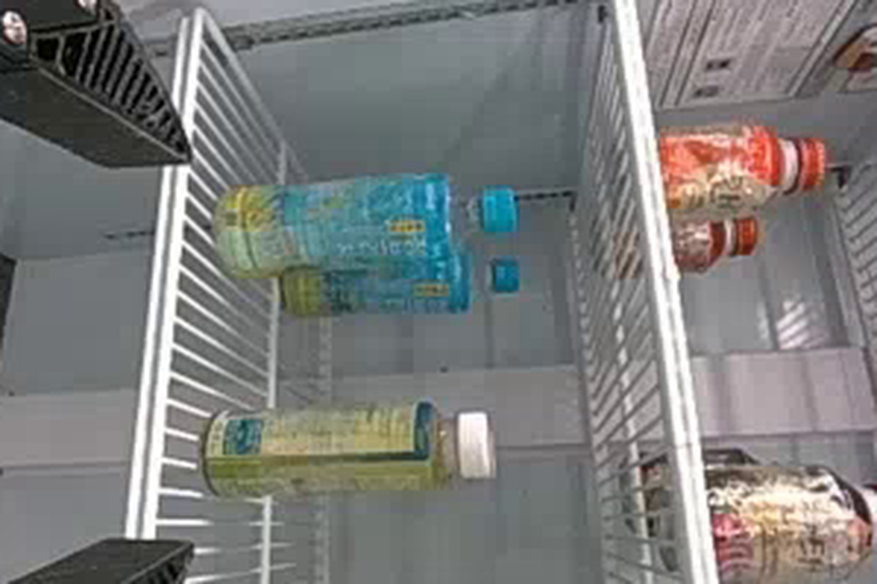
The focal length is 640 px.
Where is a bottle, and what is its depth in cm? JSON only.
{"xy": [368, 447], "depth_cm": 39.8}
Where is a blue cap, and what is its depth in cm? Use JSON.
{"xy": [497, 201], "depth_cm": 43.4}
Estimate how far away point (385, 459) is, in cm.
39.4
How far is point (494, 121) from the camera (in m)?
0.58
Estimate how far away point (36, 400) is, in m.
0.75
